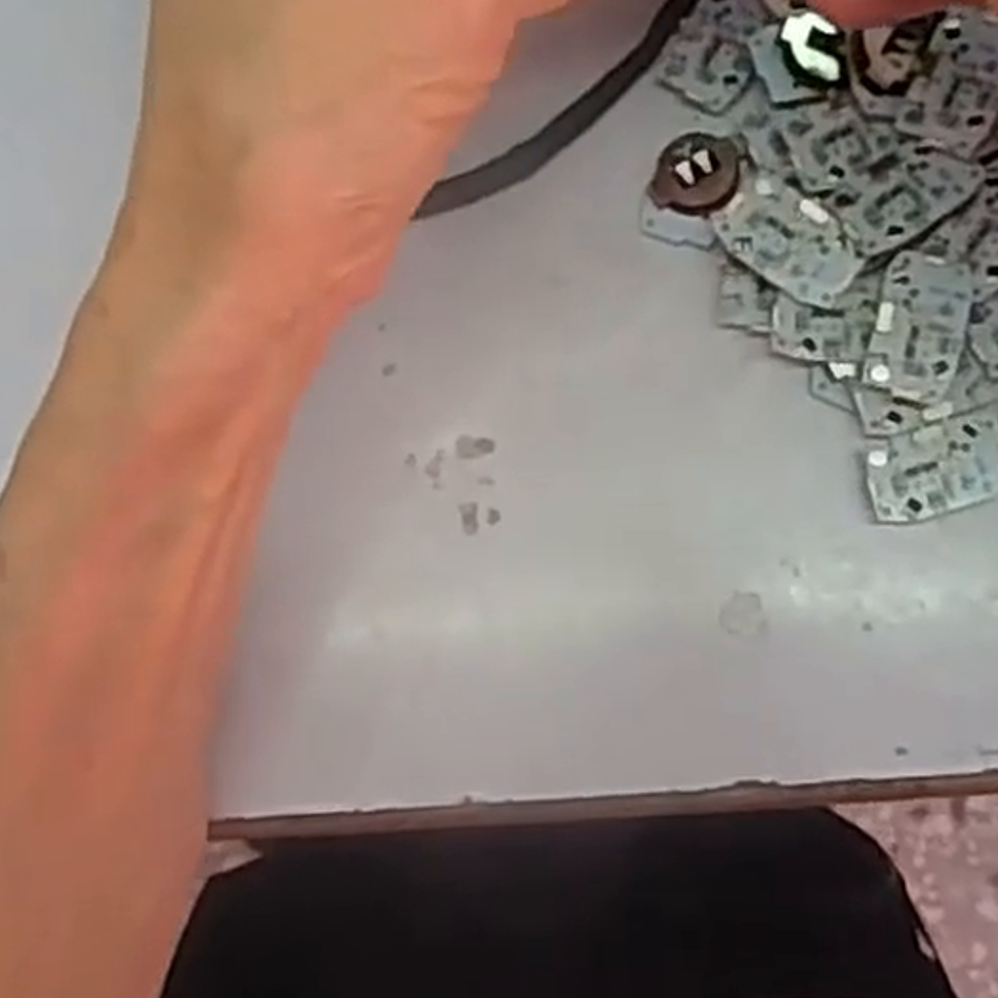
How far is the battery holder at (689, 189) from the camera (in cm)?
28.6
